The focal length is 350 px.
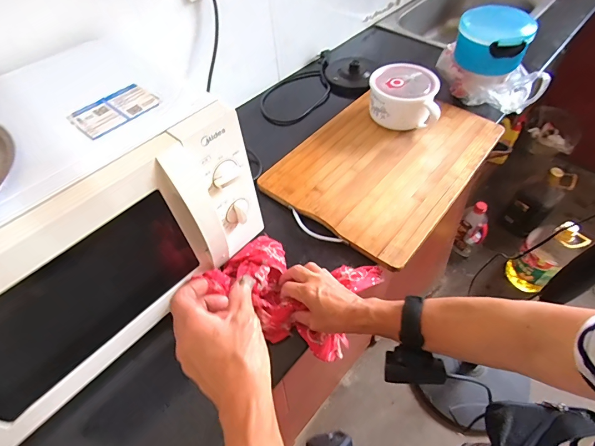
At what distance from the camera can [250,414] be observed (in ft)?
0.85

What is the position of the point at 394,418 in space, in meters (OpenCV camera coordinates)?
(0.314, 0.627, 1.109)

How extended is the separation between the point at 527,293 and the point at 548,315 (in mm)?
1171

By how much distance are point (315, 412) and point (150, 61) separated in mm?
1066

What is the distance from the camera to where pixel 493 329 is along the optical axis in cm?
34.1

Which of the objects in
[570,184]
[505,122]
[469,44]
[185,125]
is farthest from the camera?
[505,122]

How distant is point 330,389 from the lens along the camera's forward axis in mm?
1181

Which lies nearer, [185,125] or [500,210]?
[185,125]

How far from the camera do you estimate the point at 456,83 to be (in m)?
0.77

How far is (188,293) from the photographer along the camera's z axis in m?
0.33

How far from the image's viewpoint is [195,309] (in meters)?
0.31

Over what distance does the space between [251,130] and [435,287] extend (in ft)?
3.07

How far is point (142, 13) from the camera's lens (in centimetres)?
61.8

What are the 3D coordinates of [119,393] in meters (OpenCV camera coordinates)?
(-0.230, 0.223, 0.477)

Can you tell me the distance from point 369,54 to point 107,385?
3.714 feet

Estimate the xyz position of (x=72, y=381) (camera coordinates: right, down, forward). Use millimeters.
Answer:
(-278, 198, 461)

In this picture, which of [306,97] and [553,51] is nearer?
[306,97]

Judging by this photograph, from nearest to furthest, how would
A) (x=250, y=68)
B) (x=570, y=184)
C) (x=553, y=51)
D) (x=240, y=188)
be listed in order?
1. (x=240, y=188)
2. (x=250, y=68)
3. (x=553, y=51)
4. (x=570, y=184)

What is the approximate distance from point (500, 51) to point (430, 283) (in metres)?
0.88

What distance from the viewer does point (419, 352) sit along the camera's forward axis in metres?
0.40

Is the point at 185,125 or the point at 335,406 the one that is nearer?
the point at 185,125

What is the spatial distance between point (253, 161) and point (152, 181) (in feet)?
1.16

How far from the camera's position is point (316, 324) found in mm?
466
